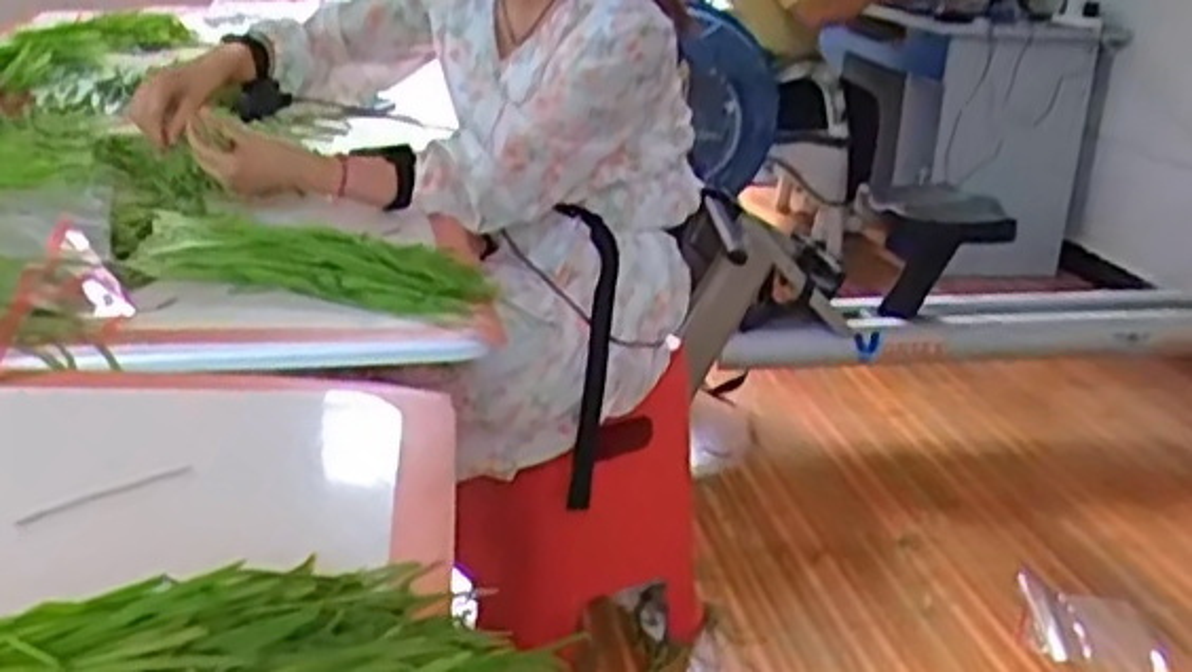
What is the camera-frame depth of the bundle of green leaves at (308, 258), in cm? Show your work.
Edges: (144, 237), (493, 292)
Real size parallel to the image plane: about 31.4 cm
Size in pixels = sqrt((493 - 144)^2 + (292 - 237)^2) = 353 px
Focal length: about 1210 px
Depth = focal length * real size / size in pixels = 1210 * 31.4 / 353 = 107.6 cm
